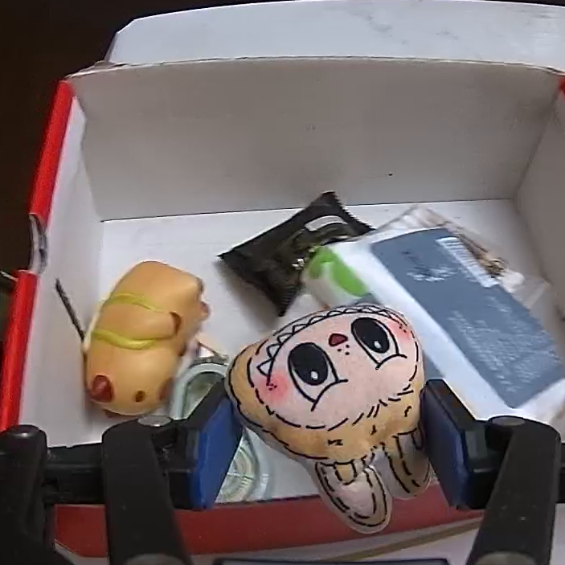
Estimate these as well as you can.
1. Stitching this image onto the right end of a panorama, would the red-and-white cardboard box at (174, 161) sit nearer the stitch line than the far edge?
yes
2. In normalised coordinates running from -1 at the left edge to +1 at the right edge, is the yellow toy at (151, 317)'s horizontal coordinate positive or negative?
negative
